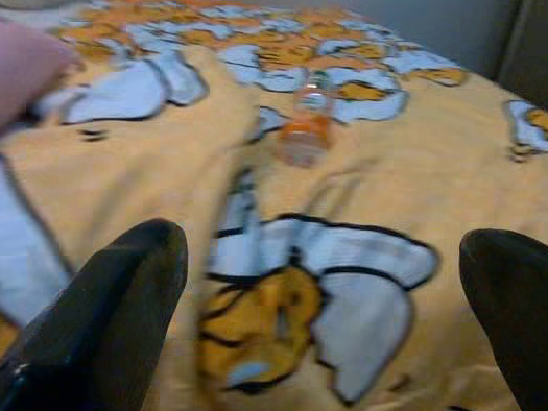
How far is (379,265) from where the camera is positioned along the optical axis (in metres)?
0.377

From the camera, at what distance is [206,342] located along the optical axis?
0.321 metres

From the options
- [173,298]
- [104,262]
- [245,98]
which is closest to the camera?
[104,262]

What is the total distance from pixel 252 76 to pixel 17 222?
44.0 centimetres

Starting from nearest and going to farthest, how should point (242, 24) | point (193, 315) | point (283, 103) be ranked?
1. point (193, 315)
2. point (283, 103)
3. point (242, 24)

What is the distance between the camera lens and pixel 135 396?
0.244 feet

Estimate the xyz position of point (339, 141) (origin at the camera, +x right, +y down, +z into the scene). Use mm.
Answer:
(74, -72, 481)

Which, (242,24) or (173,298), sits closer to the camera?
(173,298)

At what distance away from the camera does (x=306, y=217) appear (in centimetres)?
38.0

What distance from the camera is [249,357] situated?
1.069 ft

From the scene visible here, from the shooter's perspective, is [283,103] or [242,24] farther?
[242,24]

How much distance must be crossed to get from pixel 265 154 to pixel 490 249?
1.196 ft

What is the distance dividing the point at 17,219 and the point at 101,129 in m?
0.120

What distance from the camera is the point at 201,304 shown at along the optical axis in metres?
0.324

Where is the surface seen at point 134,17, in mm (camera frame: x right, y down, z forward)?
(-356, -479, 1100)

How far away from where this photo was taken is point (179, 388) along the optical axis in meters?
0.328

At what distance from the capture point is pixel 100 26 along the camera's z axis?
98.0cm

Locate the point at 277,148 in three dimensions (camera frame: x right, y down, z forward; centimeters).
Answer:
(0.3, -6.3, 47.7)

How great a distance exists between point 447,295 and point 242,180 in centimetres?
21.0

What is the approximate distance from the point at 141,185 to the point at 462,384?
0.364 m

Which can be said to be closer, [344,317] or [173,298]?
[173,298]

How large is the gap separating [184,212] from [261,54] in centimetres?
55.9

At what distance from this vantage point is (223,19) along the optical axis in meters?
1.138
